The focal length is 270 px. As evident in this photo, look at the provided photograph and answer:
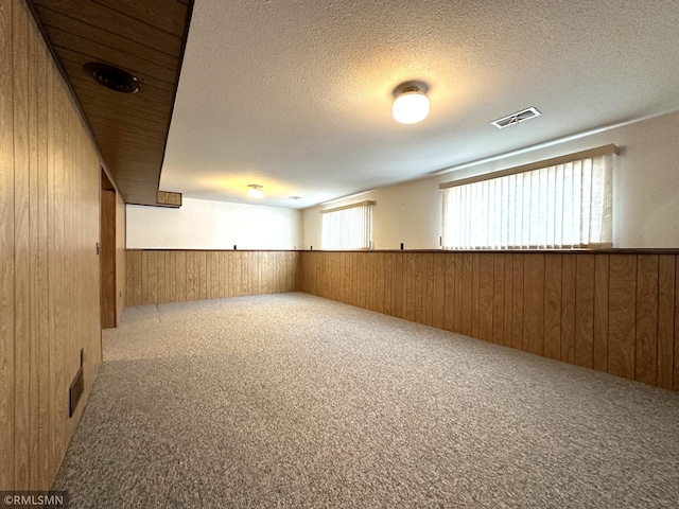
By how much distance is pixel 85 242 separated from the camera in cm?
177

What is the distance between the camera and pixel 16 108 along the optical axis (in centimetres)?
87

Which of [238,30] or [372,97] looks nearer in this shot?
[238,30]

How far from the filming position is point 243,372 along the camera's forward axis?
2111 mm

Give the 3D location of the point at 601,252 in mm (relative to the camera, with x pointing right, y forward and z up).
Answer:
(2163, 2238, 13)

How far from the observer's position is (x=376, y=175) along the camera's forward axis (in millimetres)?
3971

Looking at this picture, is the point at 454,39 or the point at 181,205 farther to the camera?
the point at 181,205

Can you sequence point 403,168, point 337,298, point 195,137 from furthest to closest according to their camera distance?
point 337,298
point 403,168
point 195,137

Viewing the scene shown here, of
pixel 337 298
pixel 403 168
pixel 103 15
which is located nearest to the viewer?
pixel 103 15

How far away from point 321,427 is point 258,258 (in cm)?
503

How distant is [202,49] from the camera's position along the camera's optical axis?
4.83ft

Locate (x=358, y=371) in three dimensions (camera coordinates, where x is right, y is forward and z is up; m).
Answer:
(0.15, 2.14, -0.93)

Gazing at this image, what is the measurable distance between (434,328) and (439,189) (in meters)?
1.88

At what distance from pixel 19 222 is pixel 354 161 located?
2969 millimetres

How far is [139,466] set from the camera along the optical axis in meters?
1.18

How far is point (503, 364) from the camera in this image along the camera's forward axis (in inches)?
91.9

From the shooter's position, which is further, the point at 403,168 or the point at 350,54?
the point at 403,168

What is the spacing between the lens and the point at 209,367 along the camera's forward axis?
7.25 feet

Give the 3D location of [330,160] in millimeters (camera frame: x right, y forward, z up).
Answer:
(-111, 3334, 1157)

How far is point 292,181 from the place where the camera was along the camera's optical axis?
4.29 meters

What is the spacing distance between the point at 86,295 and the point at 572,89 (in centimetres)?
353

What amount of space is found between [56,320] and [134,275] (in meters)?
4.37

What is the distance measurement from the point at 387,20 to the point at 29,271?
1806mm
